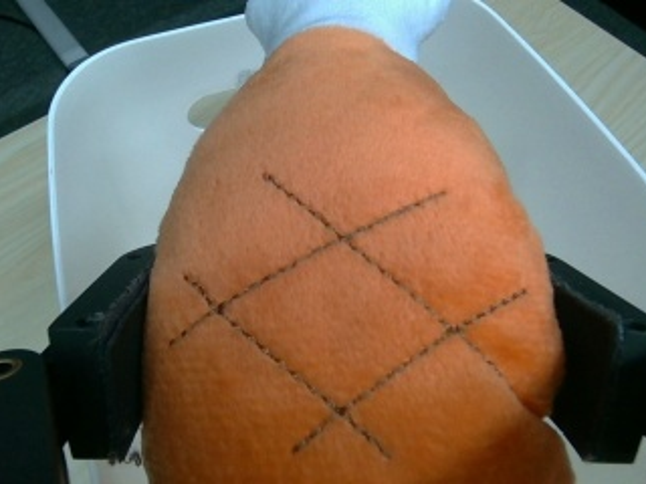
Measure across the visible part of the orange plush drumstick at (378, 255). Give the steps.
Physical span ≈ 6.2 cm
Opposite edges: (156, 255), (542, 255)
Span in the image = 542 − 156 = 386 px
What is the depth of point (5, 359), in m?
0.065
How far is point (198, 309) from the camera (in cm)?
6.7
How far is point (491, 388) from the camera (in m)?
0.060
